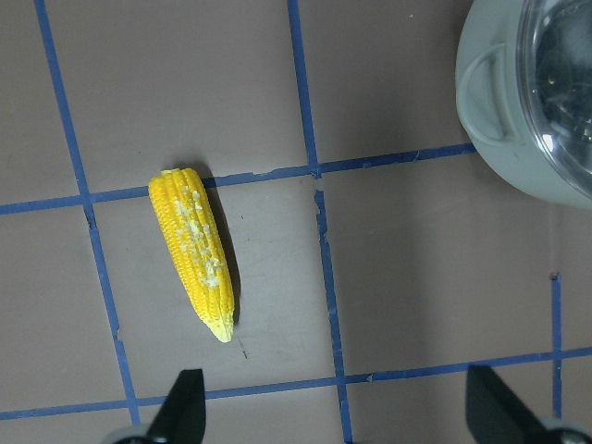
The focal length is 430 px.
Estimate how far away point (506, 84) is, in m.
0.29
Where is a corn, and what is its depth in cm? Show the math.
Location: (178, 193)
Endpoints: (169, 170), (226, 341)
Size in the image = √((226 - 169)² + (341 - 170)²) = 180 px
True size ≈ 18.2 cm
Depth = focal length · true size / size in the image = 430 · 18.2 / 180 = 43.5 cm
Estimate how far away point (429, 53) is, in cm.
40.9
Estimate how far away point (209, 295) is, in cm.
41.7
